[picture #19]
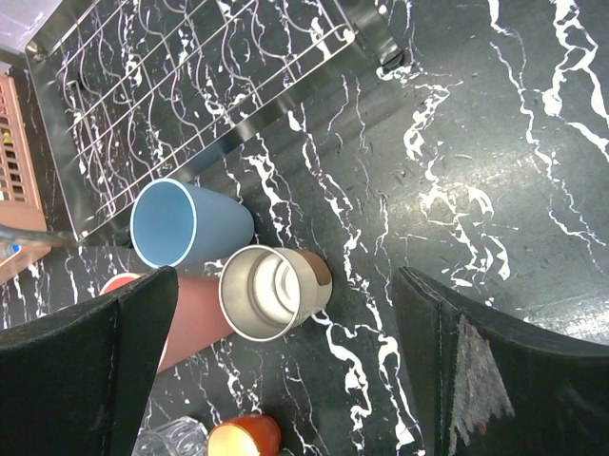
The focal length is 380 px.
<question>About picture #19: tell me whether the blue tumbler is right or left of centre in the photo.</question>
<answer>left</answer>
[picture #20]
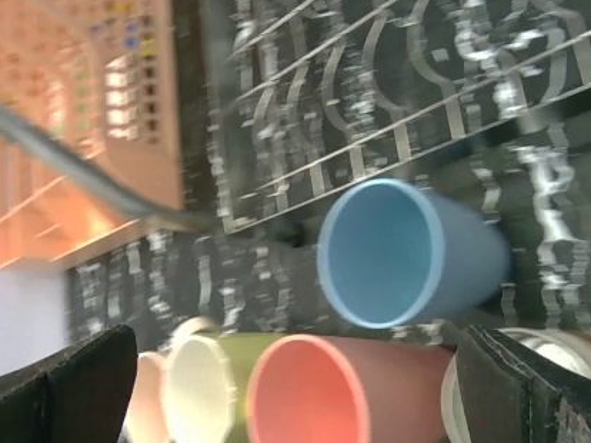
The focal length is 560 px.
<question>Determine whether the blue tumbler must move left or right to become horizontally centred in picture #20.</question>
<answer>left</answer>
